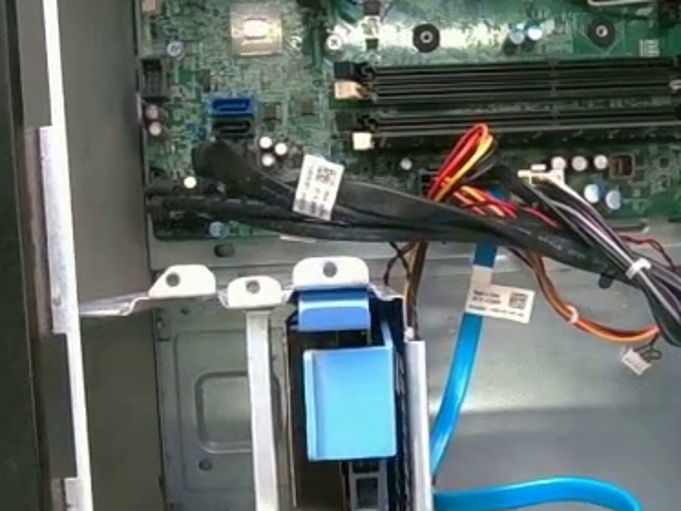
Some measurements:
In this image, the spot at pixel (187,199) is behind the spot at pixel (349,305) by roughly 10 centimeters.
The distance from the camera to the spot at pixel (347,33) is 31 centimeters.
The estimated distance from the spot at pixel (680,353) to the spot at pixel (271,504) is 23 centimeters.
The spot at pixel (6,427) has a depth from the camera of 15 centimeters.
